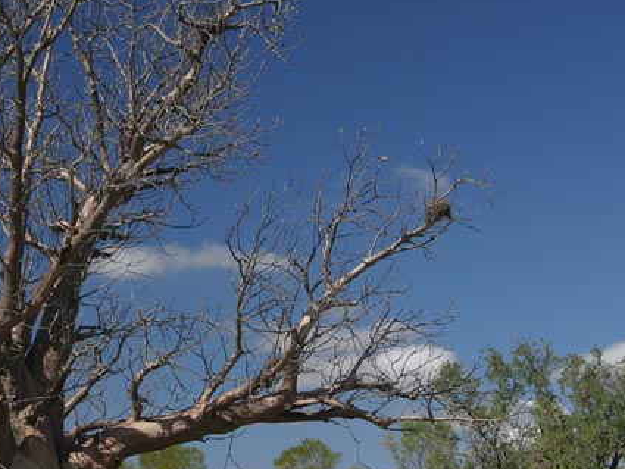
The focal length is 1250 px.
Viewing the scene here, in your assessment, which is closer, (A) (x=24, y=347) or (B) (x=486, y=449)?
(A) (x=24, y=347)

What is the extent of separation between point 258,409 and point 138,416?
1.61 meters

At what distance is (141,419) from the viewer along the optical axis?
15.1 m

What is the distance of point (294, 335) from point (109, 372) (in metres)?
2.60

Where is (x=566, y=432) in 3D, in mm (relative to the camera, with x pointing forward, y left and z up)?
(22268, -4389, -3461)

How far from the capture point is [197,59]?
14.2 meters

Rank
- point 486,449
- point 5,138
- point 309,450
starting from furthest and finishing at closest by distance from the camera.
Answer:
point 309,450 > point 486,449 > point 5,138

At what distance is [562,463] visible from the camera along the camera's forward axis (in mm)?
21555

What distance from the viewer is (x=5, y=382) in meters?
13.3

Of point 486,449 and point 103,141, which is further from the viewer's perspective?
point 486,449

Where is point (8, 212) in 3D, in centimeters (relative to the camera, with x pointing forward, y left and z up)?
(1309, 325, 24)

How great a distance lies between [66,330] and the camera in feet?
49.9

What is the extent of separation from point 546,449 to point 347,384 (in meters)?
6.89

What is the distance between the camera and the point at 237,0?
1411cm

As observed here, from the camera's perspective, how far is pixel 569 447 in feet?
72.7

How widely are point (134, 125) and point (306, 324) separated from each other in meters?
3.00

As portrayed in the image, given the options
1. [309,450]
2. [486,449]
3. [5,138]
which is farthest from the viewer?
[309,450]

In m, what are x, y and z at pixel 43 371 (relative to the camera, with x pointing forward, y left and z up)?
(14.88, 3.27, -1.66)

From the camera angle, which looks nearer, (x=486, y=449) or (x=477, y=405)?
(x=477, y=405)

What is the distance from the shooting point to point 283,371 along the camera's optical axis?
14369 mm

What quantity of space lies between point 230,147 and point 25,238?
2686 millimetres

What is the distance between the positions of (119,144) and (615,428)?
12091 millimetres

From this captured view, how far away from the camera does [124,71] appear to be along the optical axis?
14.3 m
